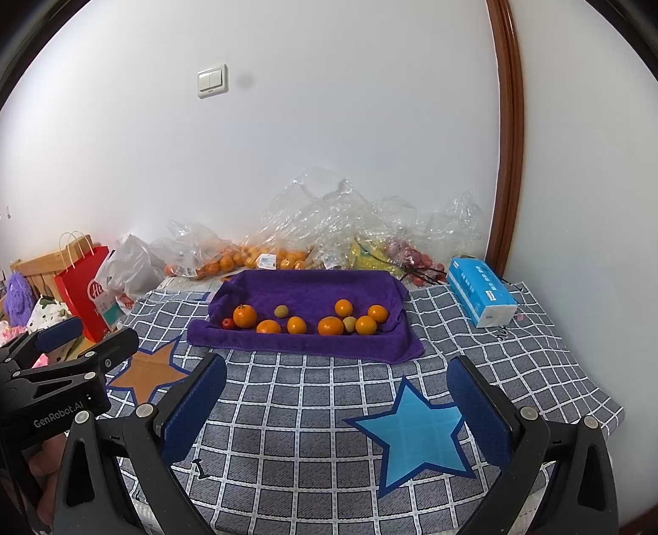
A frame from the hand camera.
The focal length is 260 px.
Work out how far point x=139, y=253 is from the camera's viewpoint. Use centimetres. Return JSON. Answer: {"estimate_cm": 62}
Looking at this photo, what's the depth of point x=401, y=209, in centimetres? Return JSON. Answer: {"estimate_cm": 51}
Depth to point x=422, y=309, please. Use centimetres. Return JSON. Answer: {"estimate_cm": 48}
